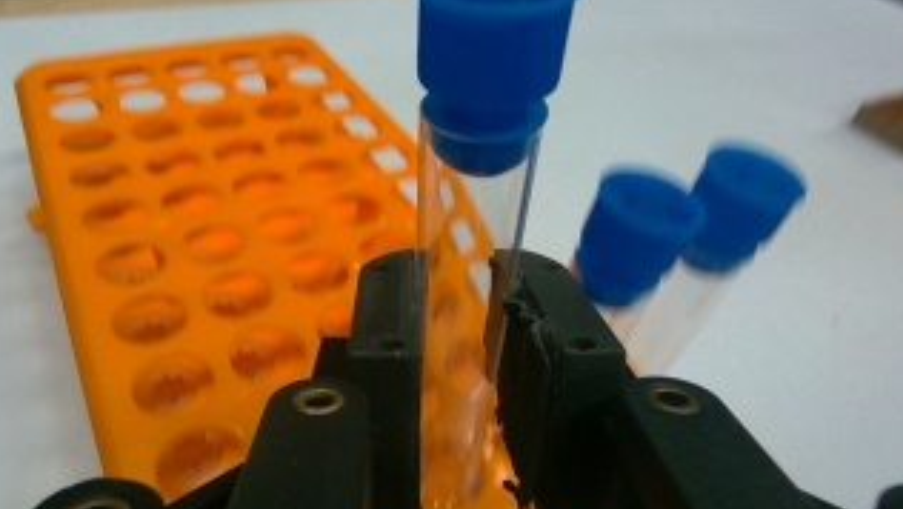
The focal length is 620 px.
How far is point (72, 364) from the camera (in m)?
0.203
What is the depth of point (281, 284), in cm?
17.0
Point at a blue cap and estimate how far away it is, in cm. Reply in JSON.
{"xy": [647, 218], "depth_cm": 9.3}
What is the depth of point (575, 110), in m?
0.364
